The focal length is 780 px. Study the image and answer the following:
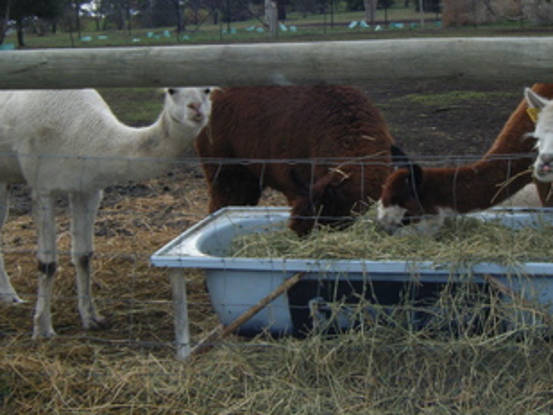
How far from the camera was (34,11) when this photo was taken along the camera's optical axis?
37932mm

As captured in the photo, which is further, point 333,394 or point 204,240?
point 204,240

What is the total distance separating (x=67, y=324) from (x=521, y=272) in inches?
123

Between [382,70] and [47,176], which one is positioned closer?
[382,70]

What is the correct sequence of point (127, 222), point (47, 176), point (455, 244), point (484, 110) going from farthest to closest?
point (484, 110), point (127, 222), point (47, 176), point (455, 244)

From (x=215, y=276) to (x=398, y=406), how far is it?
1.25 meters

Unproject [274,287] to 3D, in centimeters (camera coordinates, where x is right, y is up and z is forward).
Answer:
(0, -42, 419)

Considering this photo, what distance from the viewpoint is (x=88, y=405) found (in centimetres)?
397

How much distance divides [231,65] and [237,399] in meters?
1.58

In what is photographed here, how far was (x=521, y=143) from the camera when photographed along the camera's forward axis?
15.9 ft

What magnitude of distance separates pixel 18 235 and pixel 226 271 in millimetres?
3742

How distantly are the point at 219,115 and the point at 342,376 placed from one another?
300 cm

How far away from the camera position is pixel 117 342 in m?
4.67

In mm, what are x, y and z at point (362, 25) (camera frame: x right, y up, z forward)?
(5037, 10719, 45236)

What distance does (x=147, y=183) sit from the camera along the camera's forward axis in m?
9.15

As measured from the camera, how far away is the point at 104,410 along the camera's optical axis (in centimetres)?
389

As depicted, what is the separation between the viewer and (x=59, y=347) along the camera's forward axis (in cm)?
479

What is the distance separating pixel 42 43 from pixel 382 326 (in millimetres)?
40266

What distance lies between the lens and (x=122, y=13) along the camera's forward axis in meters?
49.0

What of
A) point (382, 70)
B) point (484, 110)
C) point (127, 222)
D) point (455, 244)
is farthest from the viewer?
point (484, 110)

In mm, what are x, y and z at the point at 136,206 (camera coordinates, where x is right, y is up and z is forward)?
(-1402, 20, 8212)

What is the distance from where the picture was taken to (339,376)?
12.5 ft
